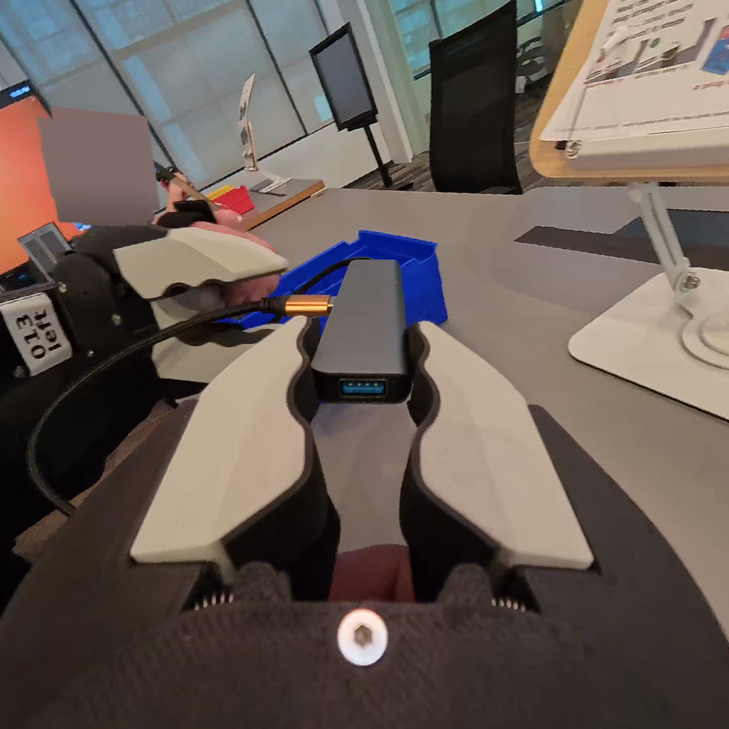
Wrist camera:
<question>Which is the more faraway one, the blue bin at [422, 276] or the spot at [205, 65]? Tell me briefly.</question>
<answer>The spot at [205, 65], I'd say.</answer>
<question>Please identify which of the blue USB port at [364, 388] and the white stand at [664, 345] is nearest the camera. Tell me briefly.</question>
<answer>Looks like the blue USB port.</answer>
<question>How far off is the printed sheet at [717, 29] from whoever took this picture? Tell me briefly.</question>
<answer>Estimated at 9.7in.</answer>
